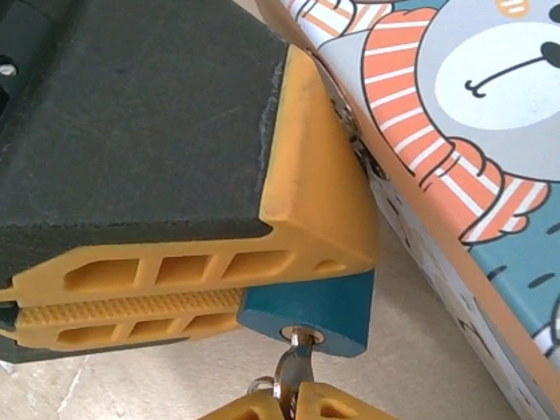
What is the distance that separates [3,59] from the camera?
73 millimetres

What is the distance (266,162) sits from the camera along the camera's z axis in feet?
0.247

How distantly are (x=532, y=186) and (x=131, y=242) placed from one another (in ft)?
0.178

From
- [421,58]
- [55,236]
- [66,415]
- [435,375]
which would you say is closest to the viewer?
[55,236]

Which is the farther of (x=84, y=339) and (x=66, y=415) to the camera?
(x=66, y=415)

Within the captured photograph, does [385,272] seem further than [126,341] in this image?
Yes

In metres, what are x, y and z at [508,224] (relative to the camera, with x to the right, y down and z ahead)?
(0.031, 0.002, 0.070)

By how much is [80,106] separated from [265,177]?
26mm

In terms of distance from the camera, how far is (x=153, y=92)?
0.239ft

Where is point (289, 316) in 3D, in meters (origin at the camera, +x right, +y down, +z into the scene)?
(0.002, 0.019, 0.095)

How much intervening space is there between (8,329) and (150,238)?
37 millimetres

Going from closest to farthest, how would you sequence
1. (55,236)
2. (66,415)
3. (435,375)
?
(55,236)
(435,375)
(66,415)

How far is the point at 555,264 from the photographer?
0.066 metres

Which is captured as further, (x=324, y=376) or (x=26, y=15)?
(x=324, y=376)

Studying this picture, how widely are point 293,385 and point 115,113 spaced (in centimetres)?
5.4

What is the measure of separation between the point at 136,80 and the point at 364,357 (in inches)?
3.86

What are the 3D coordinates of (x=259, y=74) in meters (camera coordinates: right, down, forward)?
(-0.003, -0.021, 0.083)

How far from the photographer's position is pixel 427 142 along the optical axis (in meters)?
0.079

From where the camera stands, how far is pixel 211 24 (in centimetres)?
8.4

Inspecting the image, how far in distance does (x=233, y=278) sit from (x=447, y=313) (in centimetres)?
7.5

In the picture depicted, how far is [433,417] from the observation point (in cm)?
12.8

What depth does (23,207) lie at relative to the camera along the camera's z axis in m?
0.059

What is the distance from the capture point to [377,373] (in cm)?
13.7
